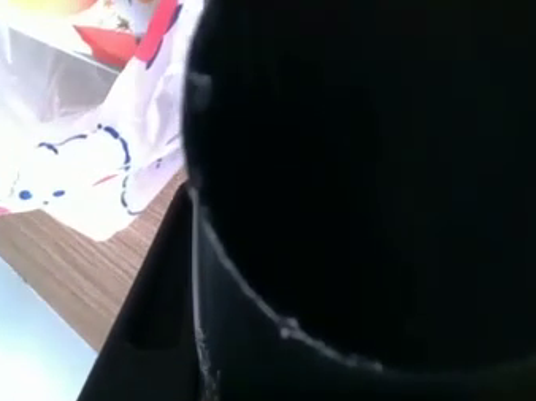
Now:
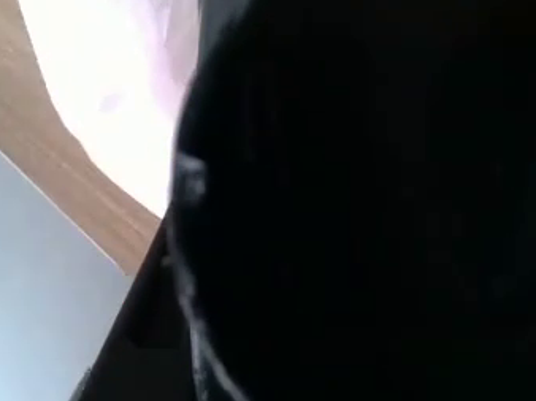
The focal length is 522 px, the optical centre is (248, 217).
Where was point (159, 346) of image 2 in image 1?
on the gripper
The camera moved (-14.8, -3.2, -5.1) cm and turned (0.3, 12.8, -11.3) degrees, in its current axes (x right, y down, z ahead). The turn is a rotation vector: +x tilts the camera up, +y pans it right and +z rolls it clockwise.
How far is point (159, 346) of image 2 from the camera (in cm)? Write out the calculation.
In image 1: it moves with the camera, so can't triangulate
Depth by eye ≈ 10.1 cm
